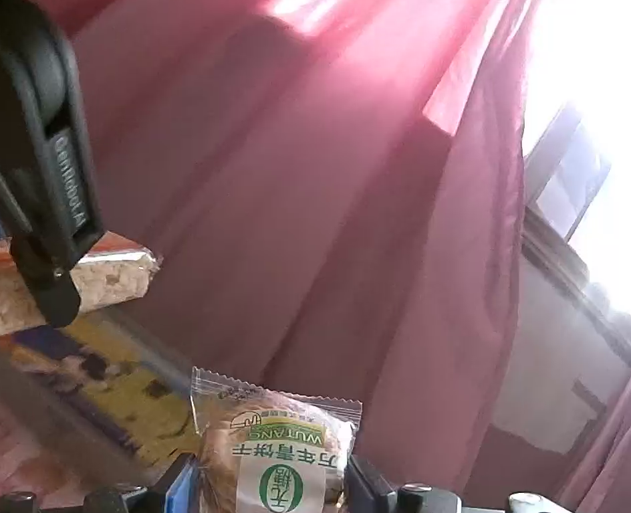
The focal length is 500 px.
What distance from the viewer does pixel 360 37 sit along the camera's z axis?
697mm

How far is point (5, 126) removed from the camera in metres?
0.098

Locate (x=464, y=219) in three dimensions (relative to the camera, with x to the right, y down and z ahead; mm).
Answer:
(181, -50, 590)

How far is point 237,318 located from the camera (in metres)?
0.697

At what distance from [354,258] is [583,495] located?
1.807 feet

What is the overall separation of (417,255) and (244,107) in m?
0.343

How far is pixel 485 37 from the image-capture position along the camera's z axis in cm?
74.2

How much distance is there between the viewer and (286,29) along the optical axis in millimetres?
766

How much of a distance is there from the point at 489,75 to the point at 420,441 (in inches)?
19.54

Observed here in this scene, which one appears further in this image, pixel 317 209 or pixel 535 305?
pixel 535 305

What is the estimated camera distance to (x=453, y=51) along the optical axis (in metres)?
0.730

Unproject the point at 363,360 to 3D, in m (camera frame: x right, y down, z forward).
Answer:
(0.070, 0.149, 0.710)

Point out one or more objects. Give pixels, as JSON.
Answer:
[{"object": "clear biscuit packet", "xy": [278, 469]}, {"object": "tray", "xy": [107, 402]}]

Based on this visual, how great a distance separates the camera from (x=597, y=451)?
0.708 m

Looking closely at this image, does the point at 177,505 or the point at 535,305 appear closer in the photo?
the point at 177,505

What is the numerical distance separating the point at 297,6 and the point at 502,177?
1.483 feet

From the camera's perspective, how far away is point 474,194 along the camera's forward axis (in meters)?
0.598

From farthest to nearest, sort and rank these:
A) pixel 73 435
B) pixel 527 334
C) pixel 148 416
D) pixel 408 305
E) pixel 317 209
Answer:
pixel 527 334
pixel 317 209
pixel 408 305
pixel 148 416
pixel 73 435
